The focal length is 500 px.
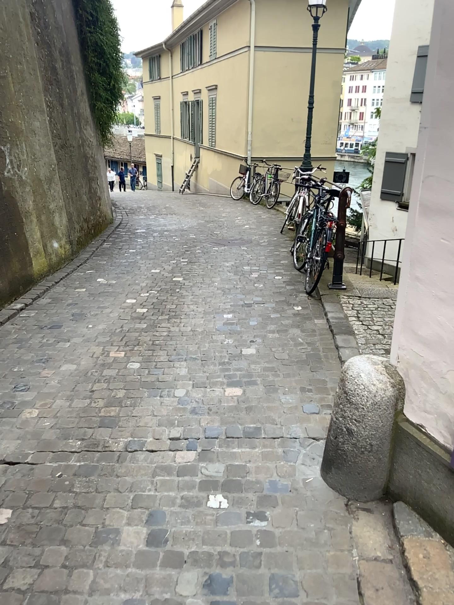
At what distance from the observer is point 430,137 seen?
65.0 inches

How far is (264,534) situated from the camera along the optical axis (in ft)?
6.19

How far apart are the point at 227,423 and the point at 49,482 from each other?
90 cm

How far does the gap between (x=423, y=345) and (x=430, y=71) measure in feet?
3.09

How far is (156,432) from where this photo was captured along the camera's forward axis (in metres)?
2.55

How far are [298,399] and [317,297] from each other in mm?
1956

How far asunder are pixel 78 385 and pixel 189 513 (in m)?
1.36

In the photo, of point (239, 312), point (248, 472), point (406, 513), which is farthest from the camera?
point (239, 312)

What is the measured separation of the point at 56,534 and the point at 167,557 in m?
0.45

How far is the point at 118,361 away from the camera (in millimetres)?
3418

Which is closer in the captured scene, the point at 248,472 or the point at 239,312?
the point at 248,472

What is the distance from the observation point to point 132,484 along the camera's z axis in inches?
85.3

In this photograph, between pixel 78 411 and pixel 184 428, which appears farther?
pixel 78 411

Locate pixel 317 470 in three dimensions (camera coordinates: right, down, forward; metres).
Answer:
(0.40, 0.78, 2.23)

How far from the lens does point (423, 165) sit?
1701 mm

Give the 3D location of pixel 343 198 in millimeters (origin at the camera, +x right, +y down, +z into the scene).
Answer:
(1095, -913, 4703)

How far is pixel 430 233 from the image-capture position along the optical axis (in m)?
1.71

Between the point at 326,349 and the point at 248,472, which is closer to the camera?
the point at 248,472

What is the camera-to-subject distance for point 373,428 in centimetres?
197

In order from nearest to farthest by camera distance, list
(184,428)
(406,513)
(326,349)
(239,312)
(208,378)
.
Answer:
(406,513), (184,428), (208,378), (326,349), (239,312)

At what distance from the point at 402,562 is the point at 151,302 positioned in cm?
333

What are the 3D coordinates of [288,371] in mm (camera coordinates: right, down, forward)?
(399, 480, 3203)

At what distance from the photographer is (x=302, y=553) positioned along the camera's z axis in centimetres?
180
